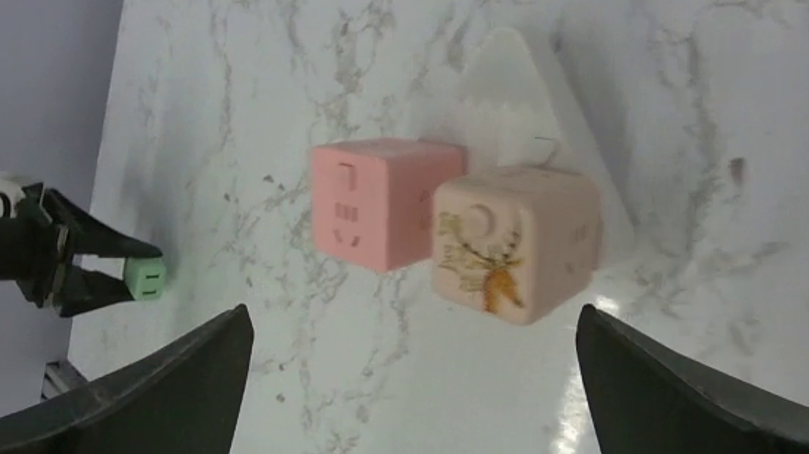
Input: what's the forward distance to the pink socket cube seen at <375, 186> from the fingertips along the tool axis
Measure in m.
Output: 0.122 meters
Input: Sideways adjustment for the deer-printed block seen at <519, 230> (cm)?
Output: 4.2 centimeters to the right
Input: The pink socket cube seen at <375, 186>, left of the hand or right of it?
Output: left
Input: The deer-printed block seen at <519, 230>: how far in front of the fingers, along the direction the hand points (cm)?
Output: 7.3 centimeters
